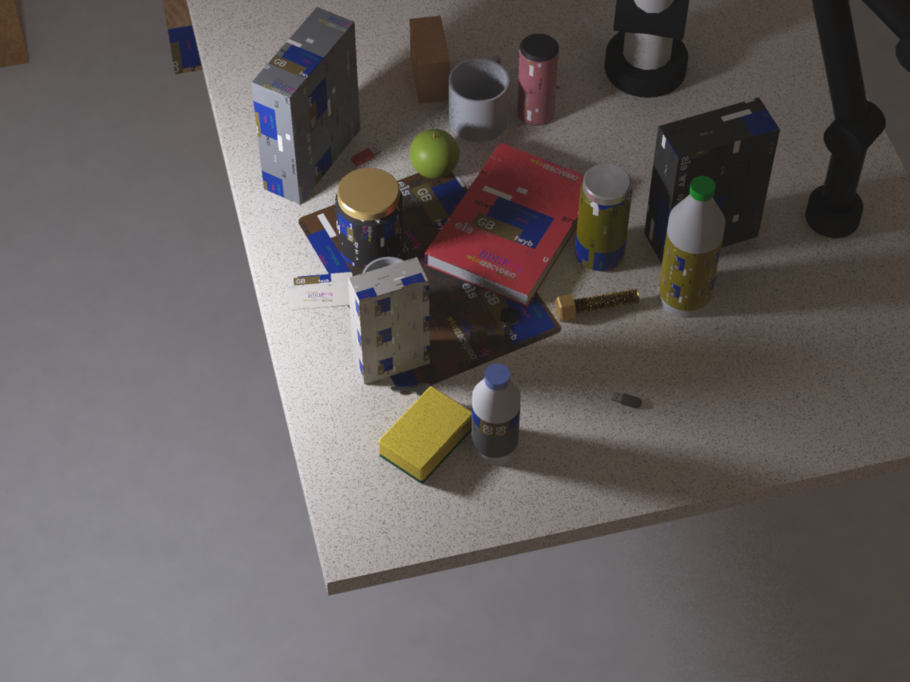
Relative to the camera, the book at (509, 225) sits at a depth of 8 ft.
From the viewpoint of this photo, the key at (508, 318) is 8 ft away.
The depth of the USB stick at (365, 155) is 9 ft.
